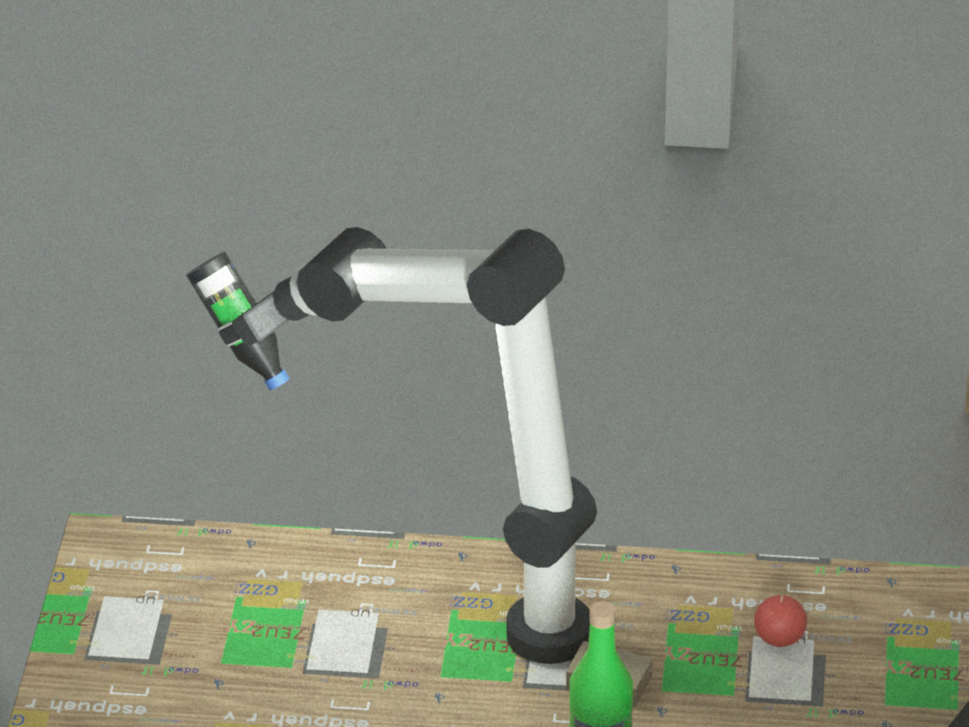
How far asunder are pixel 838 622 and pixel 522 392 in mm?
578

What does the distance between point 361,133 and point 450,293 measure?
7.863 ft

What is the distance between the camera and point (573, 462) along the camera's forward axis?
661.4 centimetres

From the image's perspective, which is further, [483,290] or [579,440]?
[579,440]

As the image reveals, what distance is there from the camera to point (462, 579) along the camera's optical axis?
17.669ft

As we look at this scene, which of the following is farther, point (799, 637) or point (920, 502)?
point (920, 502)

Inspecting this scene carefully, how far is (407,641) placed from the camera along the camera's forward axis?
5286mm

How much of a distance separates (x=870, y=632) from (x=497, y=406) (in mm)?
1536

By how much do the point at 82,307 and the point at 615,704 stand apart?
7.430 feet

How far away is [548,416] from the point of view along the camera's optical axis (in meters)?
5.059

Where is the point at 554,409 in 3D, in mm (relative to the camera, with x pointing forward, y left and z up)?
(5063, -86, -56)

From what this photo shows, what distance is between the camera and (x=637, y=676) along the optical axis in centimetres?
518.3

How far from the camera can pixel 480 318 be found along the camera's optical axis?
272.77 inches

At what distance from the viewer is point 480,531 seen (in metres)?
6.473

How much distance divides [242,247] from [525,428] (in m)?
2.103

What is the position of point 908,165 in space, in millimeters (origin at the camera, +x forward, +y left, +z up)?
(7292, -751, 351)

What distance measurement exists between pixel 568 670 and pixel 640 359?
5.568ft

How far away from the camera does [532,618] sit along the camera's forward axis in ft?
17.193

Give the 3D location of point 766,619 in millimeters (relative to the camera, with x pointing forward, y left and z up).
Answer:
(5241, -359, -325)

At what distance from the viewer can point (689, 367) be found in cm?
681.5
